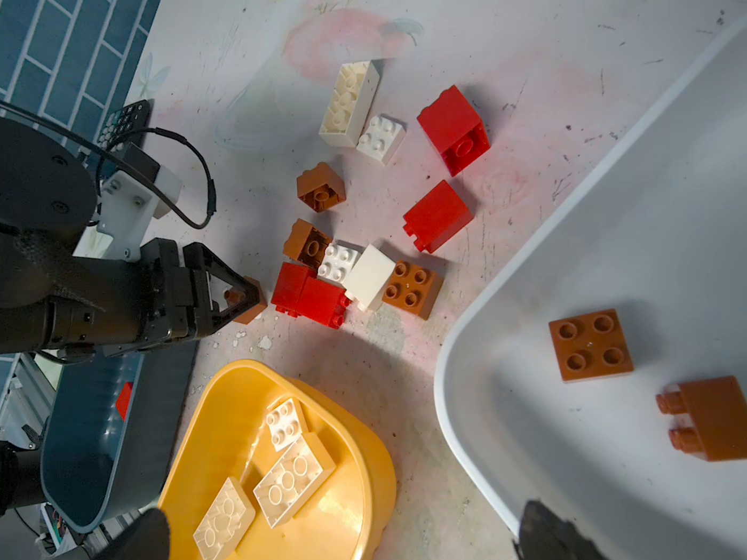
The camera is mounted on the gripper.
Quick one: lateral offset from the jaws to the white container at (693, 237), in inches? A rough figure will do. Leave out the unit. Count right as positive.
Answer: 8
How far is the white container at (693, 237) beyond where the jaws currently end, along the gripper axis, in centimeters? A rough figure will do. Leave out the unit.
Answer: 13
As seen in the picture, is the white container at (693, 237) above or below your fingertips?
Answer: above
